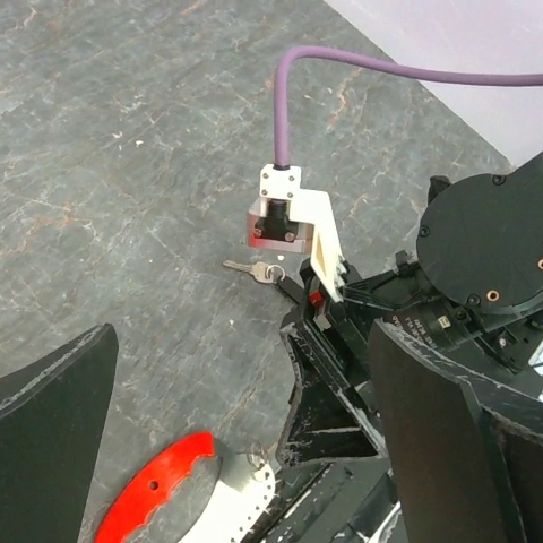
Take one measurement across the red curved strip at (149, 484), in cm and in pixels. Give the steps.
Actual size ~ 3.0 cm
Edges: (138, 473), (167, 502)
Apparent size = sqrt((167 - 138)**2 + (502 - 473)**2) = 41 px
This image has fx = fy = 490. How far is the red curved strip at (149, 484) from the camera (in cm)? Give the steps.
Depth = focal length * actual size / apparent size = 490 * 3.0 / 41 = 35.9 cm
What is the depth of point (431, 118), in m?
0.75
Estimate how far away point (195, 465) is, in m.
0.38
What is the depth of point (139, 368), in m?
0.41
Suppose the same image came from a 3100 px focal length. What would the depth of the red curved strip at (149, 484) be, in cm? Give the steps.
Depth = focal length * actual size / apparent size = 3100 * 3.0 / 41 = 226.8 cm
